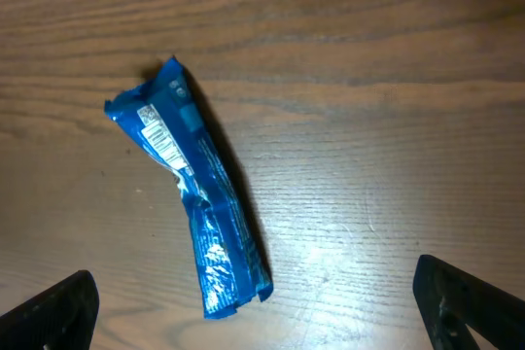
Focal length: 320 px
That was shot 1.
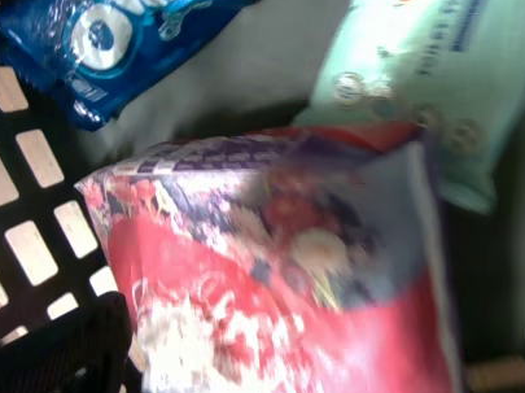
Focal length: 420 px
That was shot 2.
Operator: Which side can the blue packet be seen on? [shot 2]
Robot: left
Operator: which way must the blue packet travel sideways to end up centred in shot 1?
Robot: right
